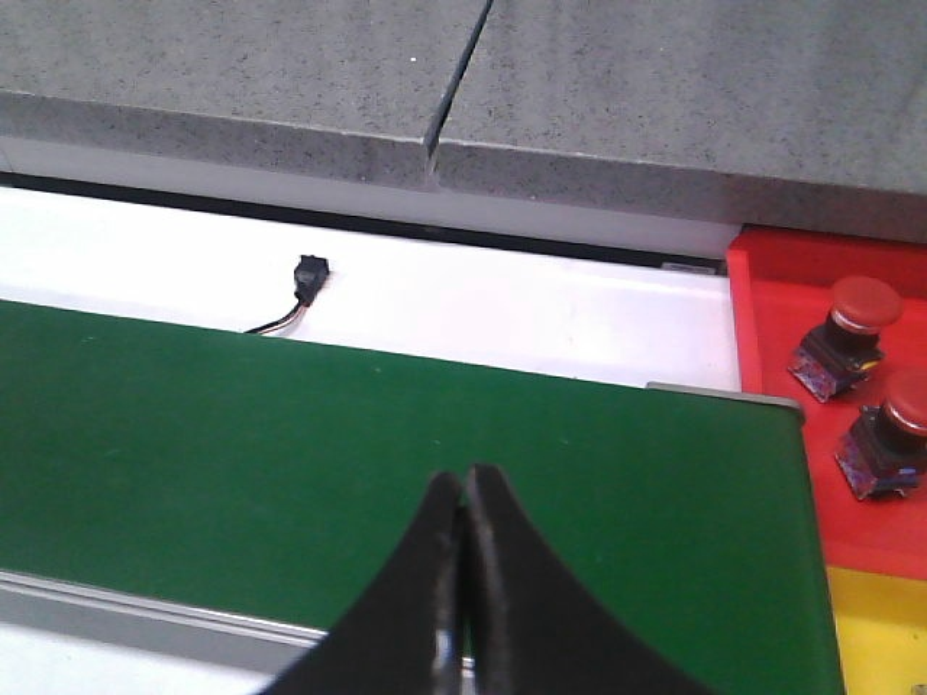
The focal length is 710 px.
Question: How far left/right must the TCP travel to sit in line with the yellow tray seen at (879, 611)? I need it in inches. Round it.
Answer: 8 in to the right

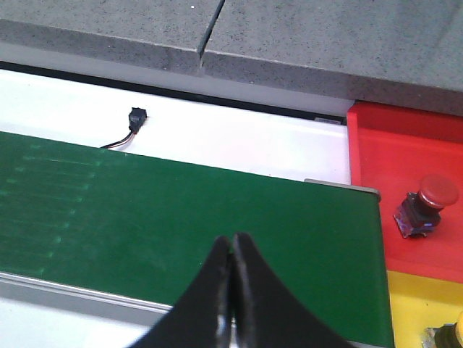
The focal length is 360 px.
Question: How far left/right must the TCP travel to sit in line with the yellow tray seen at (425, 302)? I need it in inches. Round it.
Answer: 8 in to the right

